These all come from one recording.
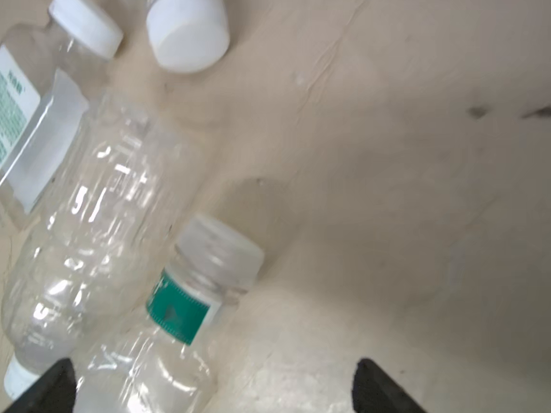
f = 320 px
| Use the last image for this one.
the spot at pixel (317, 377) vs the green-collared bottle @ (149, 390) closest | the green-collared bottle @ (149, 390) |
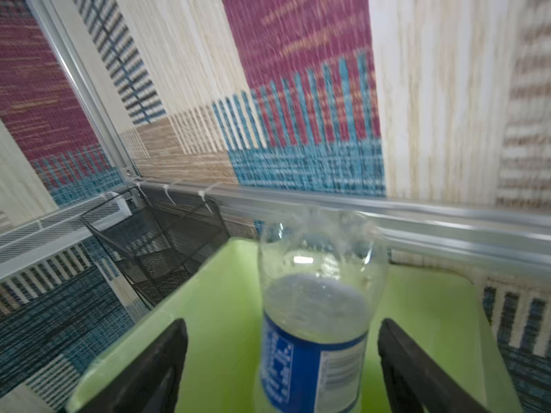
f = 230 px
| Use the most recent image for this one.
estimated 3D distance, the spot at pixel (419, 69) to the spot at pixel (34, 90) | 0.695 metres |
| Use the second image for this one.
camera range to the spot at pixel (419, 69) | 0.149 metres |
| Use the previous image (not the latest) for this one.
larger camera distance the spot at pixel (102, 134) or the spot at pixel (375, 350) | the spot at pixel (375, 350) |
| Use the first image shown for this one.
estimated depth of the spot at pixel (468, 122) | 0.153 metres |
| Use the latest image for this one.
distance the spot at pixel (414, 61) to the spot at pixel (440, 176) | 0.080 metres |
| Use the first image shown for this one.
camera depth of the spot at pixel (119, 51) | 0.195 metres |
